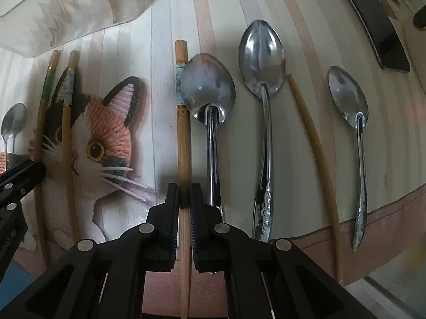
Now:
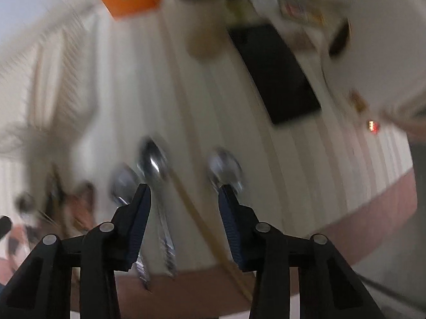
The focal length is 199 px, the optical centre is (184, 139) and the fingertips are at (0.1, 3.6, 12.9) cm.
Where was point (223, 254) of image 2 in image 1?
[335, 212]
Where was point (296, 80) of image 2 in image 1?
[379, 36]
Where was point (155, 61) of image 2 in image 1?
out of view
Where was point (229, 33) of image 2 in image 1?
out of view
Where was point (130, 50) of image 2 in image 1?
out of view
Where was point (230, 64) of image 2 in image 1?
out of view
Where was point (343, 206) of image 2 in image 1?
[419, 177]
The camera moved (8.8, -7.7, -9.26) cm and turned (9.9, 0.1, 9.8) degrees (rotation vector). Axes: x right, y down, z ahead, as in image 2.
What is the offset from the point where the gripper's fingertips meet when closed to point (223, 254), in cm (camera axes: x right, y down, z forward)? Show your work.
Match in image 1: (335, 212)
Lens distortion: too large to triangulate
Depth ≈ 20.5 cm
Right of the camera ≈ 4.7 cm
Down from the camera ≈ 13.8 cm
Offset = (right, down, depth) − fingertips = (4.7, 13.8, 20.5) − (0.1, 3.6, 12.9) = (4.6, 10.2, 7.6) cm
If I closed now, would that point be between the fingertips? no
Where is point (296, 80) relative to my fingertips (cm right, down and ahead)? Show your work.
Match in image 1: (379, 36)
Lens distortion: too large to triangulate
Depth ≈ 23.1 cm
Right of the camera ≈ 15.3 cm
Down from the camera ≈ -8.0 cm
Offset = (right, down, depth) − fingertips = (15.3, -8.0, 23.1) − (0.1, 3.6, 12.9) = (15.2, -11.6, 10.2) cm
If I closed now, would that point be between the fingertips? no
